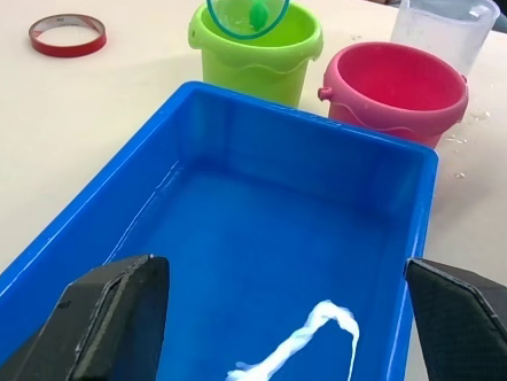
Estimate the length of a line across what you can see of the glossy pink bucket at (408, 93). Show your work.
Real size ≈ 10.6 cm
Edge pixels: (326, 70), (464, 109)
Apparent size = sqrt((464 - 326)^2 + (109 - 70)^2) = 143 px
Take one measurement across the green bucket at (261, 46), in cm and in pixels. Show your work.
Real size ≈ 9.7 cm
Edge pixels: (189, 26), (308, 59)
Apparent size = sqrt((308 - 189)^2 + (59 - 26)^2) = 123 px
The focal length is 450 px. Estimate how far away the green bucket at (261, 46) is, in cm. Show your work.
Depth = focal length * real size / apparent size = 450 * 9.7 / 123 = 35.5 cm
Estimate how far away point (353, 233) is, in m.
0.324
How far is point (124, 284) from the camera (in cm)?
7.4
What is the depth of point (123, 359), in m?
0.065
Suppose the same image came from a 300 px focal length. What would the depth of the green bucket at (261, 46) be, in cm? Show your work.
Depth = focal length * real size / apparent size = 300 * 9.7 / 123 = 23.7 cm
